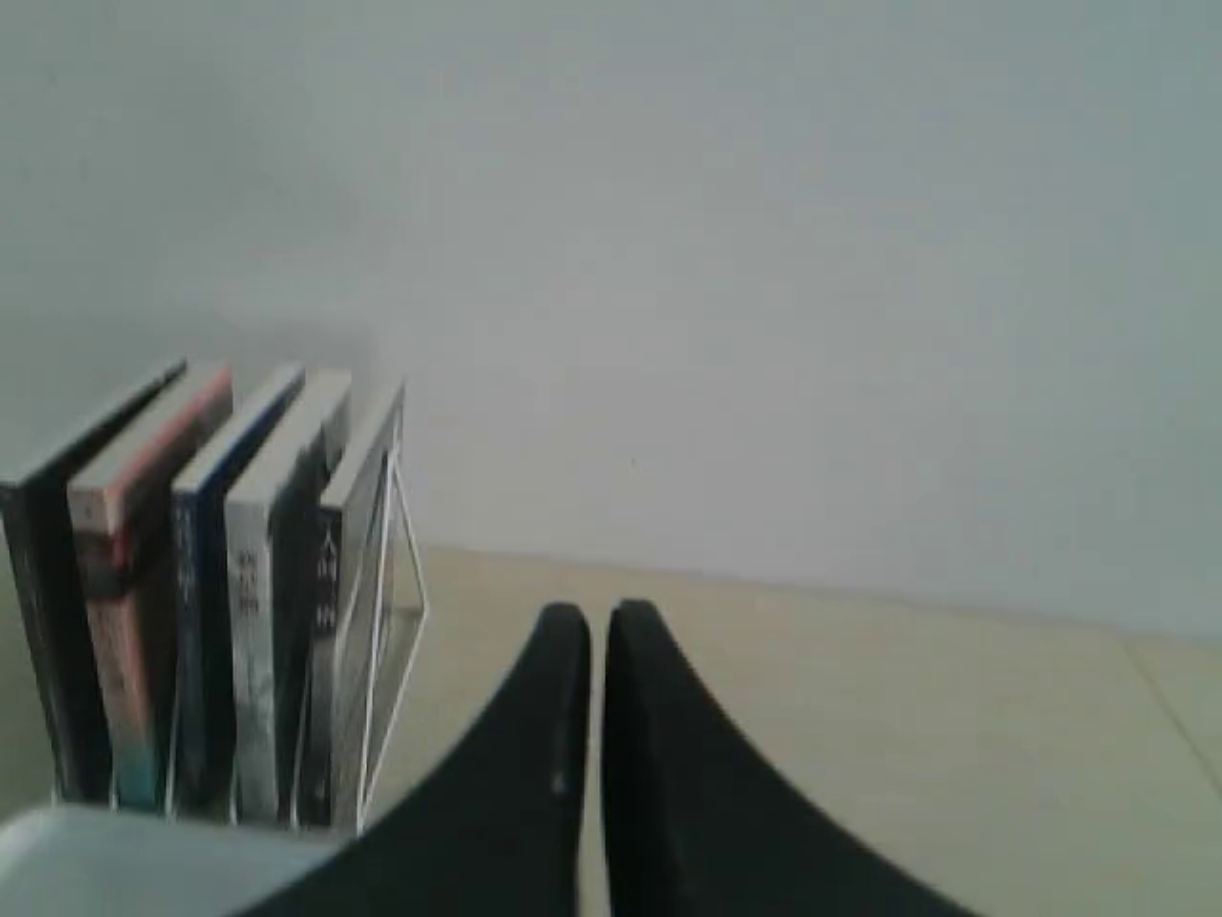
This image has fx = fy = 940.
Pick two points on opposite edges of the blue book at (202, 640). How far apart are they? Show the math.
Physical span ≈ 21.8 cm
Opposite edges: (173, 810), (243, 405)
Span in the image = √((243 - 173)² + (810 - 405)²) = 411 px
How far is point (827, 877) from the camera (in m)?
0.06
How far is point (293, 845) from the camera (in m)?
0.48
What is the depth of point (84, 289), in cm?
67.0
